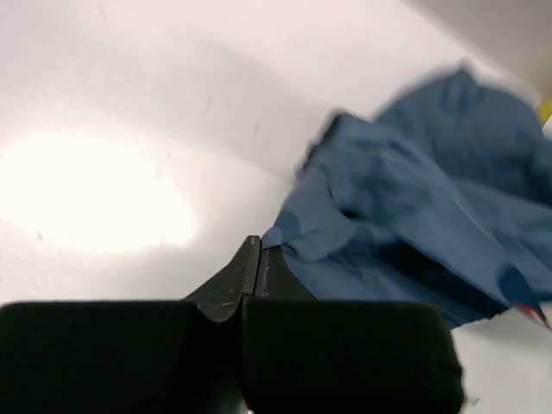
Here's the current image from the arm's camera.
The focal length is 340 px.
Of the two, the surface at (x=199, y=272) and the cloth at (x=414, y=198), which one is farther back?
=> The surface at (x=199, y=272)
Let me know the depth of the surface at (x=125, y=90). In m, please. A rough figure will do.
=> Approximately 0.36 m
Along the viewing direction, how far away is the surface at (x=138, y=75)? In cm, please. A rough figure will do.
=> Approximately 36 cm
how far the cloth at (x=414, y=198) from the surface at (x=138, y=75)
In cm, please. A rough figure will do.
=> Approximately 31 cm
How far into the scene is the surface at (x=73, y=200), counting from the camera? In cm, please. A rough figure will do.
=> Approximately 33 cm
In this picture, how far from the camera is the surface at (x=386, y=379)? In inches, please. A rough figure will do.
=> Approximately 1 in
